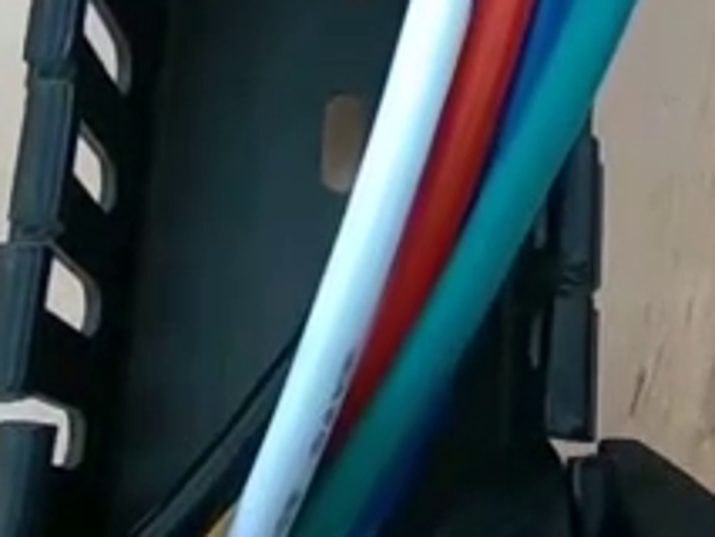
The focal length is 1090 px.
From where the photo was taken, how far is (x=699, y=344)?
155 mm

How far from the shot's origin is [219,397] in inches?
5.46

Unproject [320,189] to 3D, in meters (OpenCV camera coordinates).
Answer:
(-0.004, -0.010, 0.146)

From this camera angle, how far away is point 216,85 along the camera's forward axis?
0.15m

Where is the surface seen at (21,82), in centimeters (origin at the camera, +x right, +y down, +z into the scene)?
(-4.8, -2.7, 16.4)

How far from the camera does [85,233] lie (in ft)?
0.42

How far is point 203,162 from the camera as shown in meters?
0.15

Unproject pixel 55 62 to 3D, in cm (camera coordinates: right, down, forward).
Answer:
(-3.3, -2.3, 12.4)

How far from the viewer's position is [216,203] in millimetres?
146

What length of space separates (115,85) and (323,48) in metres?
0.03

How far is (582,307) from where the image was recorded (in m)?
0.11

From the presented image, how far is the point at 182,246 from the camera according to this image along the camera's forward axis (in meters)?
0.14

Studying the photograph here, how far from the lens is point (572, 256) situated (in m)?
0.11
